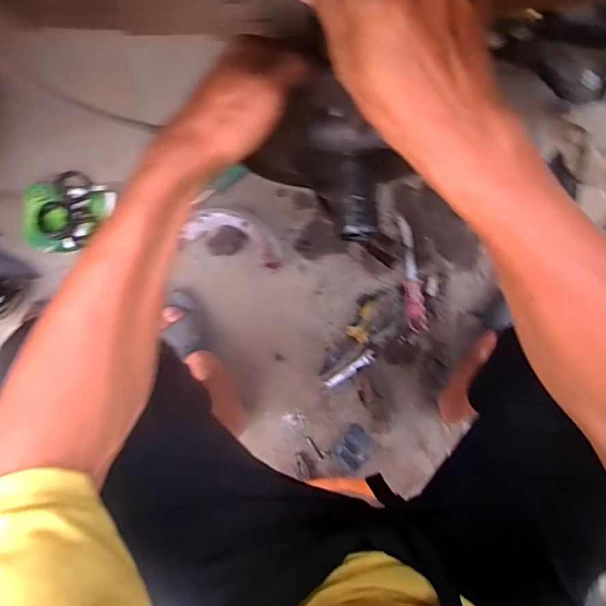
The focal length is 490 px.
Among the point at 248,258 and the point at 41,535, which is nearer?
the point at 41,535

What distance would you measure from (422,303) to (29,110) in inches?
31.56

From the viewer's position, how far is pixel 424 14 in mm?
249

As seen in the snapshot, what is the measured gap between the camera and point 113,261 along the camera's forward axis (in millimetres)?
319

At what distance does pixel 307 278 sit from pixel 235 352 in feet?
0.617

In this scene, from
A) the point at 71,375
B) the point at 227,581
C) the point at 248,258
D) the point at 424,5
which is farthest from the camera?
the point at 248,258

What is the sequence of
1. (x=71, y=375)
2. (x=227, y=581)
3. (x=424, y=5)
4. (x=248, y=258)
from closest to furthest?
(x=424, y=5)
(x=71, y=375)
(x=227, y=581)
(x=248, y=258)

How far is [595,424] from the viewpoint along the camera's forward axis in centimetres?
32.3

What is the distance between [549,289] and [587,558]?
11.38 inches

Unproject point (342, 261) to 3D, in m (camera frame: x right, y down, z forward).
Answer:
(0.074, -0.077, 0.897)

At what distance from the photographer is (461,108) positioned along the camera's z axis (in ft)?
0.879

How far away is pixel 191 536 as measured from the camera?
0.483 m

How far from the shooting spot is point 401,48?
0.827 feet

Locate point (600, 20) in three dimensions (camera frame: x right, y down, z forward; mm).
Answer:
(453, -430, 740)

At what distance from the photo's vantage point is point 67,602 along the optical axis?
0.820 feet

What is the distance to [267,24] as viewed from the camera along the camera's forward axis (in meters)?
0.414

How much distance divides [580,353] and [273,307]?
629 mm

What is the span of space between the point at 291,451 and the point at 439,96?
723 mm

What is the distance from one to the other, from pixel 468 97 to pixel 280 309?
643 mm

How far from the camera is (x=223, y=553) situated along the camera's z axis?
0.482m

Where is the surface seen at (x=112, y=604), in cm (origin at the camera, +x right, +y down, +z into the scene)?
(-10.4, 16.5, 26.5)

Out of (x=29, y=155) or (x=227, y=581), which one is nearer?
(x=227, y=581)

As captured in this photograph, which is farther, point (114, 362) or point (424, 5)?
point (114, 362)
